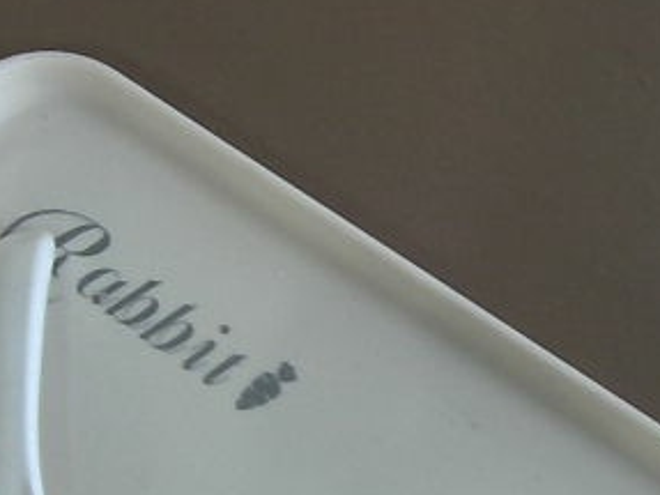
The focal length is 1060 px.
Tell me the distance from the viewpoint to point (x=189, y=74). Roughly is fine. Don't use digits. -> Twenty-nine centimetres.
Give me the depth of point (x=37, y=14). Roughly is fine. Don't use digits. -> Thirty centimetres.
Point (x=456, y=404) — depth? Roughly is fine. Don't use digits. -> Twenty-six centimetres.
i need the depth for point (x=587, y=77)
Roughly is fine. Don't use digits. -> Twenty-seven centimetres.
Tell me how far it is between point (x=148, y=300) and point (x=456, y=404). Roughly is fine. Don't use digits. -> Eight centimetres.
What distance is point (x=148, y=300) from the camera at? Roughly is fine. Don't use digits. -> Twenty-eight centimetres.
If you stretched a string from point (x=37, y=14) straight to point (x=189, y=74), how long would it be? Roughly is fine. Don't use digits. -> Five centimetres.
How far off is point (x=51, y=93) from whoever took this picture? Roughly is fine. Don't use digits. -> Twenty-nine centimetres.
